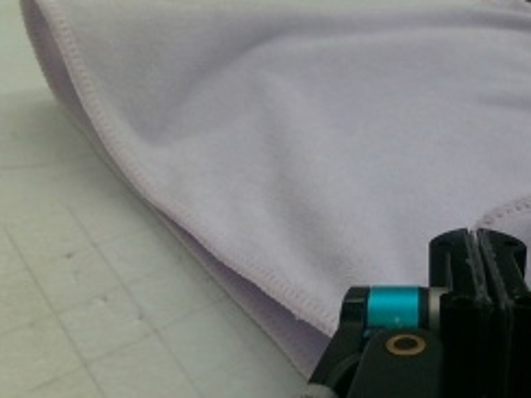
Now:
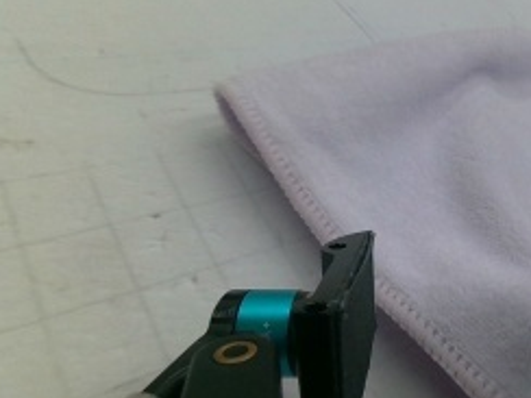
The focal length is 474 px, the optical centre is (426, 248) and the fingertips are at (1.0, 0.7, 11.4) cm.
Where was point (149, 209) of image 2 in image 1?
[62, 252]
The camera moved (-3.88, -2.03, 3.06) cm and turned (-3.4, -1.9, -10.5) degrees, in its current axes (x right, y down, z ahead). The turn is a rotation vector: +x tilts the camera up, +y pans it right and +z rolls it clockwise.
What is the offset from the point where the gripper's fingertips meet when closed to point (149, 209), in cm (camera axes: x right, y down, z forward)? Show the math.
Match in image 1: (62, 252)
Lens distortion: small
Without the rotation = (62, 252) rotated by (3.4, 1.9, 10.5) degrees = (92, 160)
Shift in x = 92 - 149 = -57 px
Pixels from centre = 92 - 426 = -334 px
Depth = (focal length · move right - pixels from centre · move ahead) / shift = (474 · (-3.88) - (-334) · 3.06) / (-57) = (-1839.12 - (-1022.04)) / (-57) = -817.08 / (-57) = 14.3 cm
Right of the camera = (x - centre x) · depth / focal length = (149 - 426) · 14.3 / 474 = -8.4 cm
Down from the camera = (y - centre y) · depth / focal length = (209 - 248) · 14.3 / 474 = -1.2 cm
From the fingertips = (right, down, depth) - fingertips = (-8.4, -1.2, 14.3) - (1.0, 0.7, 11.4) = (-9.4, -1.9, 2.9) cm
Between the fingers? no
